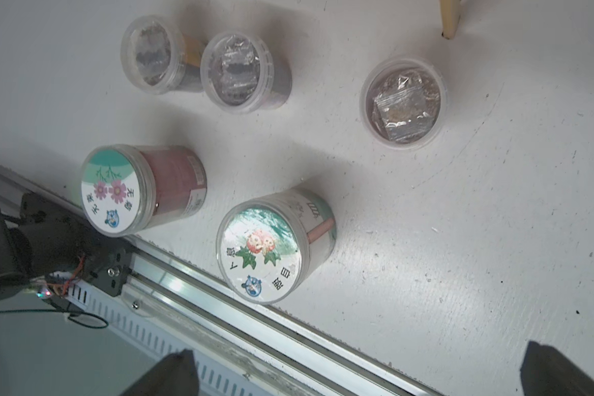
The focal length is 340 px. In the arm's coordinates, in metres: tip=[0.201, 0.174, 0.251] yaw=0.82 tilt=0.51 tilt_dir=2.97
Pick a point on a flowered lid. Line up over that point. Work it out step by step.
Flowered lid: at (258, 244)
Going straight down, the gripper lands at: (414, 215)
Offset right in the image ≈ -0.118 m
Offset up in the image ≈ -0.017 m
Image right, in the arm's axes = (cos(yaw), sin(yaw)) = (cos(0.82), sin(0.82)) = (0.682, 0.731)
Image up, in the arm's axes = (-sin(yaw), cos(yaw)) = (-0.731, 0.682)
Move = offset right × image right + offset up × image up = -0.118 × (0.682, 0.731) + (-0.017) × (-0.731, 0.682) = (-0.068, -0.098) m
Target = tip + move = (0.201, 0.174) + (-0.068, -0.098) = (0.133, 0.076) m
Distance to move = √((-0.068)² + (-0.098)²) = 0.119 m
Lined up before the move (within 0.02 m)? 0.119 ≥ 0.02, so no
